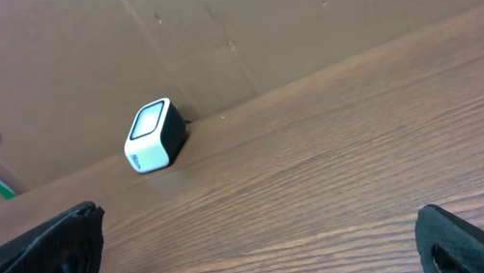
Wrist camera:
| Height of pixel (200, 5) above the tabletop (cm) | 21.1 |
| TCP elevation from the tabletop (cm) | 18.2 |
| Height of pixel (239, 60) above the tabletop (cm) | 8.4 |
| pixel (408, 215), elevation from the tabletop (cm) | 0.0 |
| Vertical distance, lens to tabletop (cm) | 24.8 |
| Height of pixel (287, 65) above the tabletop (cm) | 3.4 |
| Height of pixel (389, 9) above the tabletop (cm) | 5.7 |
